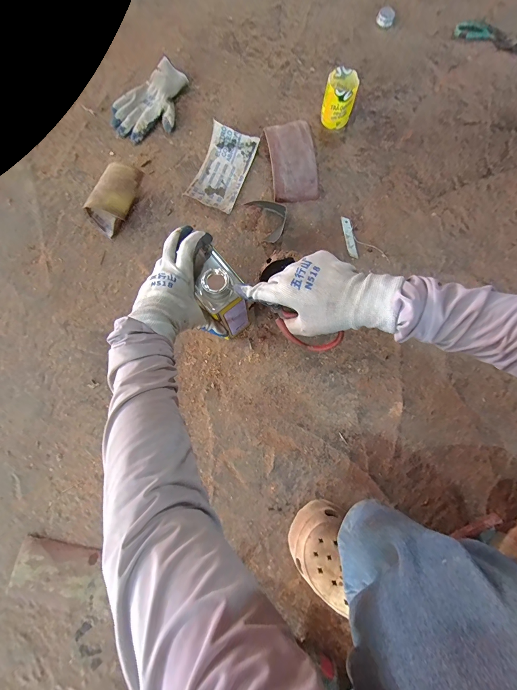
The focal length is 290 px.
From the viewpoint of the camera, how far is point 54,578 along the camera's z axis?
47.8cm

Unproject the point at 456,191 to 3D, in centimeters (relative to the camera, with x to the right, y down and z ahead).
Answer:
(41.9, -32.4, 62.3)

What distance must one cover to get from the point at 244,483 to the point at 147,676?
376mm

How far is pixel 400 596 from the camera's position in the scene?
17.7 centimetres

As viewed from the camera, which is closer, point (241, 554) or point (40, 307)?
point (241, 554)

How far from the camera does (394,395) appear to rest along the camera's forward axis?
1.779ft

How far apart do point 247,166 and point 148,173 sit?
216 millimetres

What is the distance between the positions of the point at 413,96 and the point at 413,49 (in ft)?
0.479

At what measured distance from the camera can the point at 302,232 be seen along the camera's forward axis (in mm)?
609

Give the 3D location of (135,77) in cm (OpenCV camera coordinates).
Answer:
(-29.3, -63.9, 70.3)

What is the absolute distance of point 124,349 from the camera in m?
0.305

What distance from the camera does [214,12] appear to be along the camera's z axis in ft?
2.408

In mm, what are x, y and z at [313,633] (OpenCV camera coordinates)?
(90, 467, 478)

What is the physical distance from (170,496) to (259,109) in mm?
792

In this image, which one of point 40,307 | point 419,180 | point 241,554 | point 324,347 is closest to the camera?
point 324,347

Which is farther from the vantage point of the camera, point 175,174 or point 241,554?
point 175,174

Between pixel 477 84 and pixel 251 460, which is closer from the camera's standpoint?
pixel 251 460

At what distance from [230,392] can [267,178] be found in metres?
0.462

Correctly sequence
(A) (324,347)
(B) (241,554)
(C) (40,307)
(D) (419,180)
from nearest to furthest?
(A) (324,347) → (B) (241,554) → (C) (40,307) → (D) (419,180)

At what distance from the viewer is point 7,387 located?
21.42 inches

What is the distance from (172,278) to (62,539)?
480 millimetres

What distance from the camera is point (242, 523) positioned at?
1.656 ft

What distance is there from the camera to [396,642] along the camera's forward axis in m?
0.161
